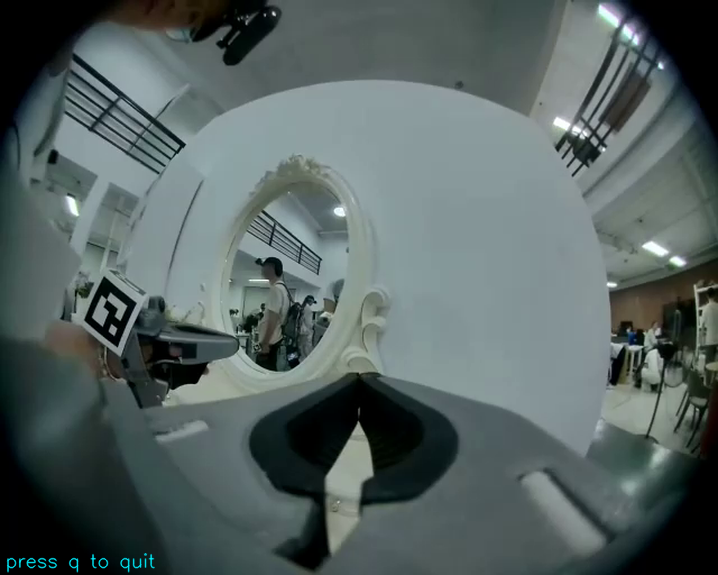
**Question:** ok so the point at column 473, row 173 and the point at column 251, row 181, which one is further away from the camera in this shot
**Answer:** point at column 251, row 181

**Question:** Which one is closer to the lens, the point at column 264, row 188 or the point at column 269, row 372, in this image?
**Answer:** point at column 269, row 372

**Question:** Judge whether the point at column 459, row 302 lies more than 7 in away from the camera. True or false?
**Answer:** True

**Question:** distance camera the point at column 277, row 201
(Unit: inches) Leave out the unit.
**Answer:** 20.3

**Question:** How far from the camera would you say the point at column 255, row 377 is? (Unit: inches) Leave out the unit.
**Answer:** 13.8

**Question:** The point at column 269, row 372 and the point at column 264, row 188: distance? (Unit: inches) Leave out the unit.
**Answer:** 22.4

